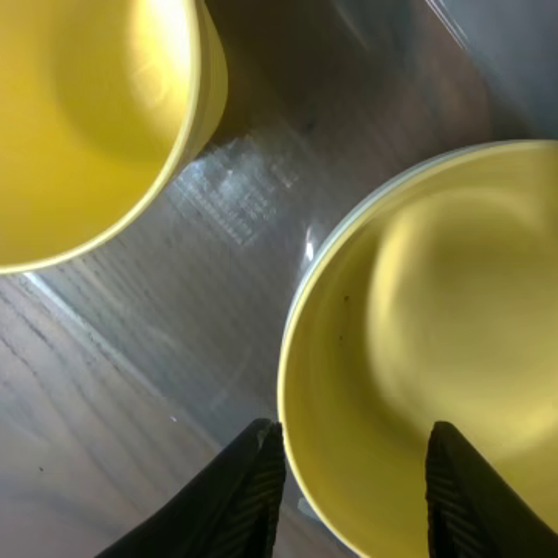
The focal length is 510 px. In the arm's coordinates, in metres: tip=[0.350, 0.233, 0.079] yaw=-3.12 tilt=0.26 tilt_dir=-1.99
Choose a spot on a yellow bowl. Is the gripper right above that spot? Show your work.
Yellow bowl: pixel (527, 307)
Where the gripper would land: (327, 357)
Gap right in the image ≈ 0.068 m
Gap up in the image ≈ 0.011 m
Image right, in the arm's axes = (cos(yaw), sin(yaw)) = (cos(-3.12), sin(-3.12)) = (-1.000, -0.022)
Image up, in the arm's axes = (-sin(yaw), cos(yaw)) = (0.022, -1.000)
Move = gap right × image right + gap up × image up = 0.068 × (-1.000, -0.022) + 0.011 × (0.022, -1.000) = (-0.068, -0.012) m
Target = tip + move = (0.350, 0.233) + (-0.068, -0.012) = (0.282, 0.221) m
Length of the move = √((-0.068)² + (-0.012)²) = 0.069 m
Lined up (within 0.02 m)? 0.069 ≥ 0.02, so no
